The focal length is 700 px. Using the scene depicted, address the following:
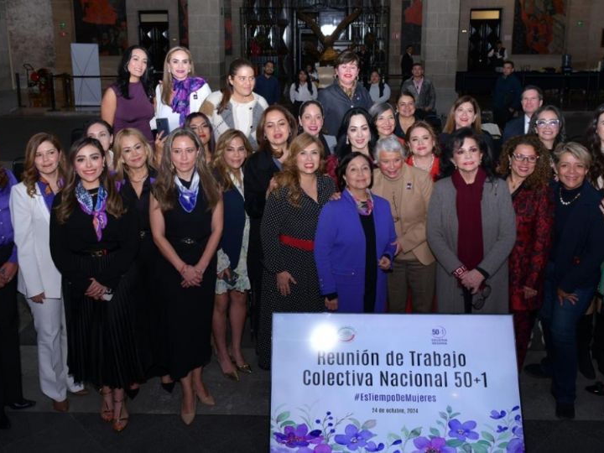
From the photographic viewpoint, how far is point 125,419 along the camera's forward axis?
4.71 metres

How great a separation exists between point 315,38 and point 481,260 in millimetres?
20955

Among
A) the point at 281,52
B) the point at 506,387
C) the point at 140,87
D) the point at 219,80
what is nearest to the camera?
the point at 506,387

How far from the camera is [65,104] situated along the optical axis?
20943mm

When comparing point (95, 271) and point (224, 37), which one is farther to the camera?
point (224, 37)

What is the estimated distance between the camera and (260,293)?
18.3 ft

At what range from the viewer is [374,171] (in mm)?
5226

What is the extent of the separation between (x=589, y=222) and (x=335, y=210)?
1.65 metres

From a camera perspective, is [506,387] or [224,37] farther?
[224,37]

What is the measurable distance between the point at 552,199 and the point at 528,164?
0.96 feet

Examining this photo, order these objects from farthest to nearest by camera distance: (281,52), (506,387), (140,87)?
(281,52)
(140,87)
(506,387)

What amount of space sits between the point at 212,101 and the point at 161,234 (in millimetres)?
2076

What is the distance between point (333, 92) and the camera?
6.86 meters

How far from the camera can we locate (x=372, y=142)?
5621 mm

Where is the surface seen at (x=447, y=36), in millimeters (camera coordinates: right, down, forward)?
(3577, -4670, 17334)

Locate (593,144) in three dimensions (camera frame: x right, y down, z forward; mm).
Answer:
(2324, -652, 5631)

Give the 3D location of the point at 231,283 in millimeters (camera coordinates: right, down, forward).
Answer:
(-536, 428, 5321)

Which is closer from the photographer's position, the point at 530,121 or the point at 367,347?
the point at 367,347

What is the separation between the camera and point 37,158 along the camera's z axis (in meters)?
4.60

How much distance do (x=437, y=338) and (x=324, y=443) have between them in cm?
78

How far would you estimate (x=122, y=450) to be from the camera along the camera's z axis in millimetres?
4415

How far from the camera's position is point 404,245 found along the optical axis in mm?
5090

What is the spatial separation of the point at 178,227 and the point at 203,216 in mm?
188
